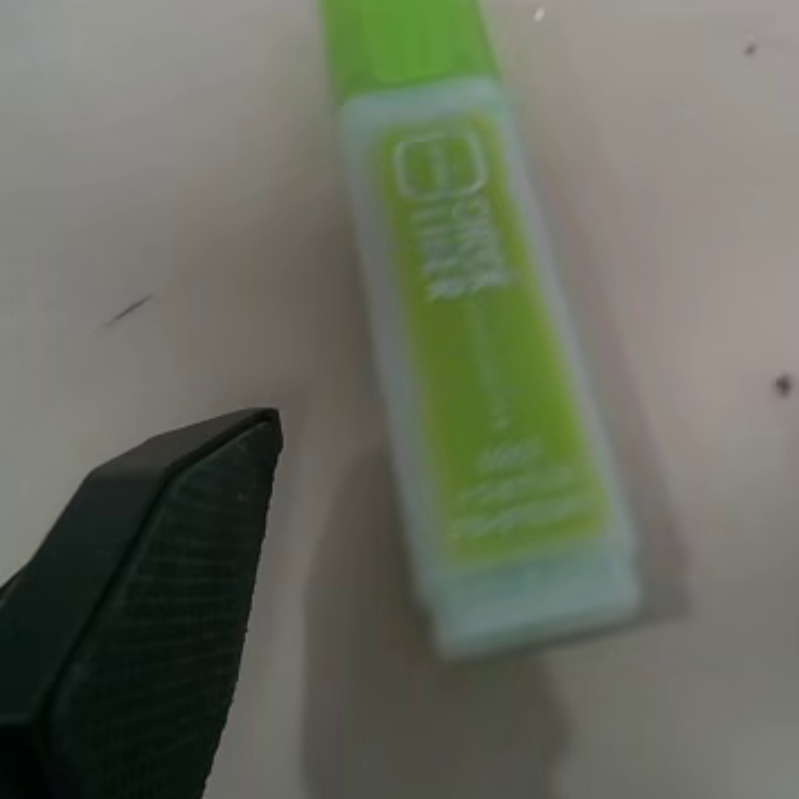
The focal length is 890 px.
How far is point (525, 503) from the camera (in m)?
0.092
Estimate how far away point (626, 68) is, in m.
0.142
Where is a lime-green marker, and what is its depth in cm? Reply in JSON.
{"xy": [516, 516], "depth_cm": 9.1}
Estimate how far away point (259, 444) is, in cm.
9.3
